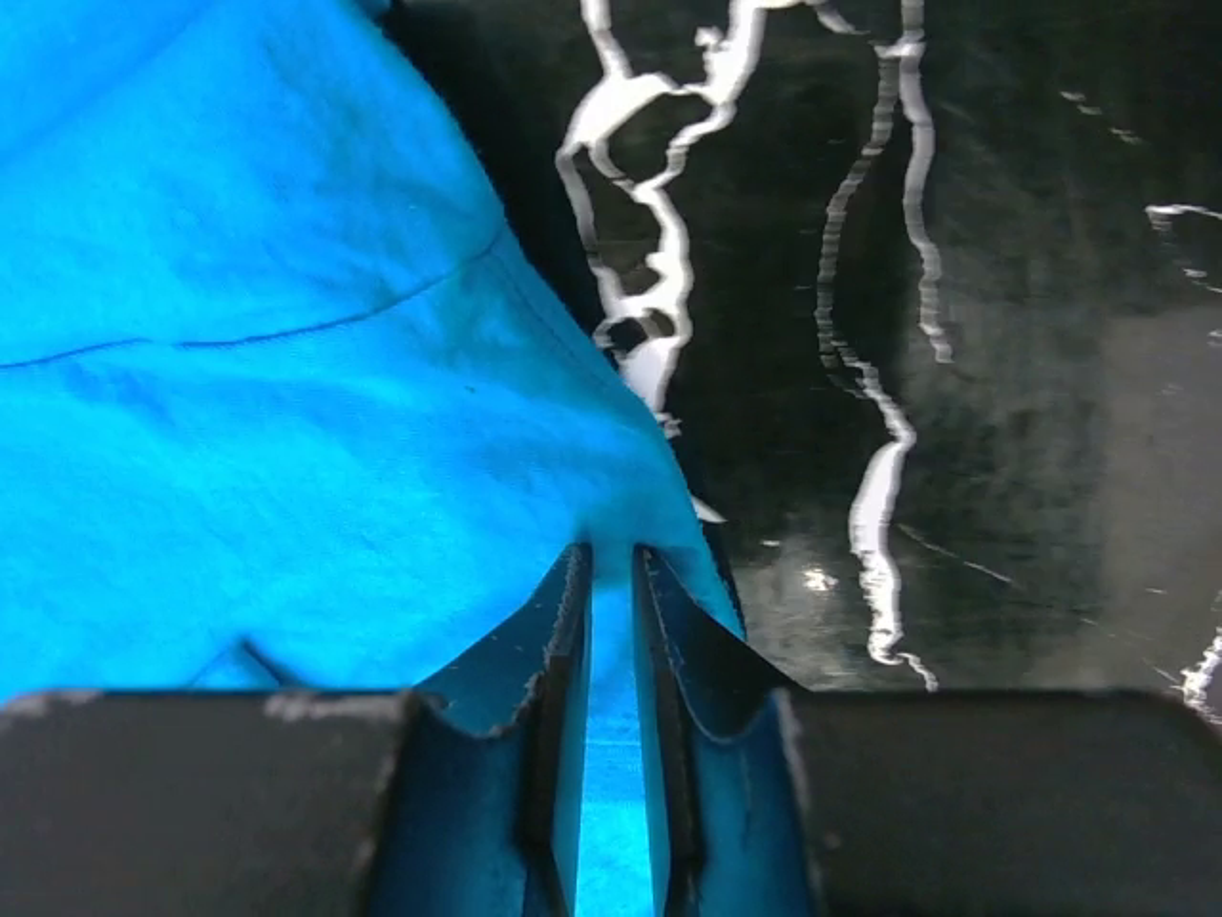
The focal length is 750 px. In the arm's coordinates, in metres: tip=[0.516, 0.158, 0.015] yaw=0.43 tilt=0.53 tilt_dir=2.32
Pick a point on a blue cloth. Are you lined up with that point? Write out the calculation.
Blue cloth: at (308, 421)
Spot straight below the gripper: (610, 562)
Error right in the picture: about -0.057 m
Error up in the picture: about 0.028 m
Picture right, in the arm's axes = (cos(yaw), sin(yaw)) = (cos(0.43), sin(0.43)) = (0.909, 0.417)
Picture up, in the arm's axes = (-sin(yaw), cos(yaw)) = (-0.417, 0.909)
Move = error right * picture right + error up * picture up = -0.057 * (0.909, 0.417) + 0.028 * (-0.417, 0.909) = (-0.063, 0.002) m
Goal = tip + move = (0.516, 0.158) + (-0.063, 0.002) = (0.453, 0.160) m
Length of the move = sqrt((-0.063)^2 + 0.002^2) = 0.063 m
Lined up (within 0.02 m)? 0.063 >= 0.02, so no
